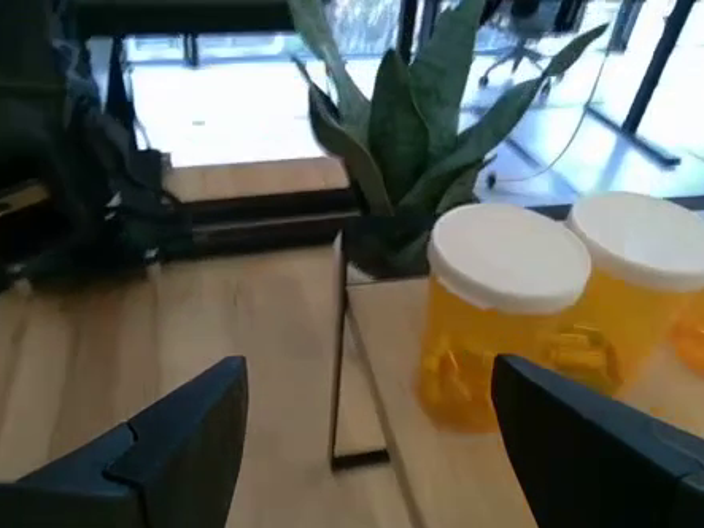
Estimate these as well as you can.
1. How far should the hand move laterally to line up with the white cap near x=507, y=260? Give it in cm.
3.9 centimeters to the right.
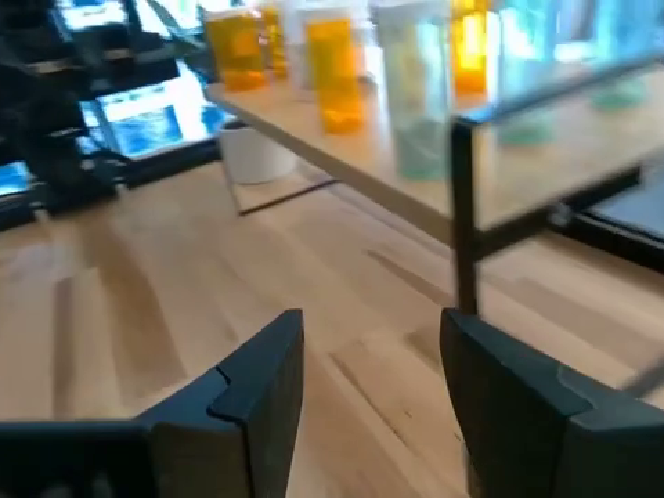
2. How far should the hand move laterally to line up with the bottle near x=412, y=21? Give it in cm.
1.7 centimeters to the right.
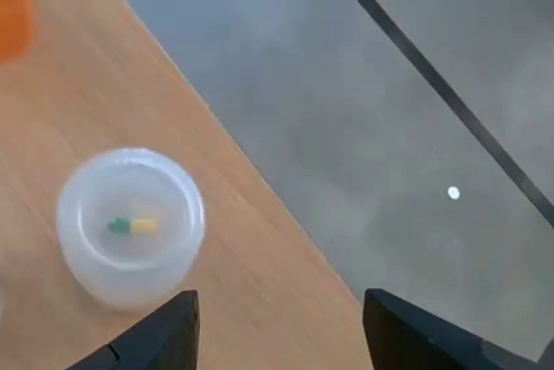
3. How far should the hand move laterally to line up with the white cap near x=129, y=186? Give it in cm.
4.5 centimeters to the left.
